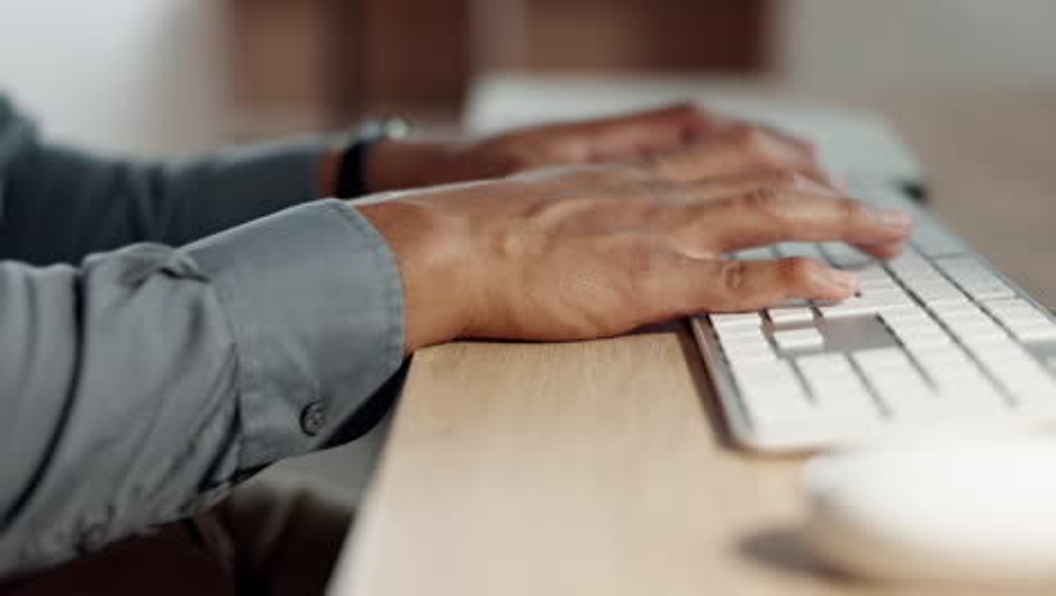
Seen from the camera, point (84, 308) lies at a depth of 74.0 centimetres.
The direct distance between point (84, 308) and the rolled shirt cuff at pixel (305, 321) works out to 8.3 centimetres.
Between point (738, 272) and point (396, 500), the distance is 22.7 centimetres.
The rolled shirt cuff at pixel (305, 321) is at a depth of 77.3 centimetres.
Of point (738, 272) and point (396, 500), the one sitting further away is point (738, 272).
The depth at point (657, 477) is 66.3 centimetres.
